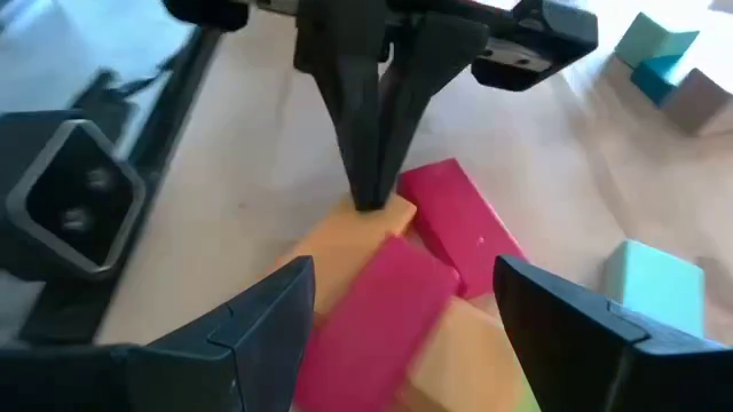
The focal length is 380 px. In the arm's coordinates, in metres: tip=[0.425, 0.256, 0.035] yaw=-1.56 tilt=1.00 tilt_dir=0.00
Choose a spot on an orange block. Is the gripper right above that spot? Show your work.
Orange block: at (341, 242)
Where the gripper would land: (406, 291)
Offset right in the picture: about -0.023 m
Offset up in the picture: about 0.023 m
Picture right, in the arm's axes = (cos(yaw), sin(yaw)) = (cos(-1.56), sin(-1.56)) = (0.011, -1.000)
Picture up, in the arm's axes = (-sin(yaw), cos(yaw)) = (1.000, 0.011)
Move = offset right * picture right + offset up * picture up = -0.023 * (0.011, -1.000) + 0.023 * (1.000, 0.011) = (0.023, 0.023) m
New position = tip + move = (0.425, 0.256) + (0.023, 0.023) = (0.448, 0.279) m
Length of the move = sqrt(0.023^2 + 0.023^2) = 0.033 m
Lined up (within 0.02 m)? 0.033 >= 0.02, so no
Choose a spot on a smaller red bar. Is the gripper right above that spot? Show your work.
Smaller red bar: at (364, 343)
Where the gripper would land: (406, 291)
Offset right in the picture: about -0.013 m
Offset up in the picture: about -0.017 m
Picture right, in the arm's axes = (cos(yaw), sin(yaw)) = (cos(-1.56), sin(-1.56)) = (0.011, -1.000)
Picture up, in the arm's axes = (-sin(yaw), cos(yaw)) = (1.000, 0.011)
Move = offset right * picture right + offset up * picture up = -0.013 * (0.011, -1.000) + (-0.017) * (1.000, 0.011) = (-0.017, 0.013) m
New position = tip + move = (0.425, 0.256) + (-0.017, 0.013) = (0.408, 0.269) m
Length of the move = sqrt((-0.017)^2 + 0.013^2) = 0.021 m
Lined up (within 0.02 m)? 0.021 >= 0.02, so no
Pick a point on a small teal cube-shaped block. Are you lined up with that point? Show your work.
Small teal cube-shaped block: at (655, 282)
Where the gripper would land: (406, 291)
Offset right in the picture: about 0.096 m
Offset up in the picture: about 0.011 m
Picture right, in the arm's axes = (cos(yaw), sin(yaw)) = (cos(-1.56), sin(-1.56)) = (0.011, -1.000)
Picture up, in the arm's axes = (-sin(yaw), cos(yaw)) = (1.000, 0.011)
Move = offset right * picture right + offset up * picture up = 0.096 * (0.011, -1.000) + 0.011 * (1.000, 0.011) = (0.012, -0.096) m
New position = tip + move = (0.425, 0.256) + (0.012, -0.096) = (0.437, 0.160) m
Length of the move = sqrt(0.012^2 + (-0.096)^2) = 0.097 m
Lined up (within 0.02 m)? 0.097 >= 0.02, so no
